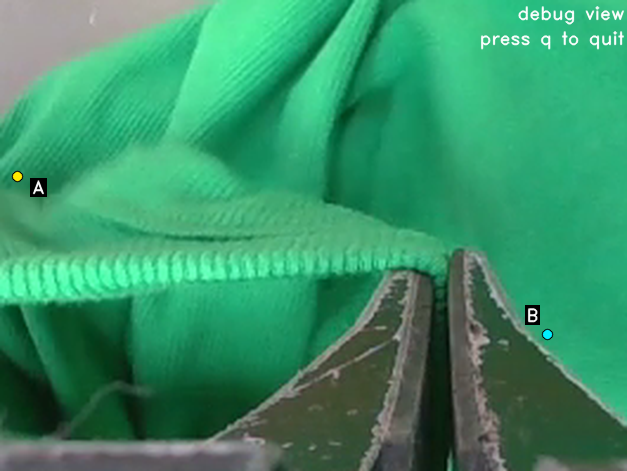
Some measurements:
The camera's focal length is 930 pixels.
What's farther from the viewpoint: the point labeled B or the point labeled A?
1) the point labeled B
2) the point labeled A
2) the point labeled A
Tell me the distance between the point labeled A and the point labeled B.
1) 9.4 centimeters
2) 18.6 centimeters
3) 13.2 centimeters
3) 13.2 centimeters
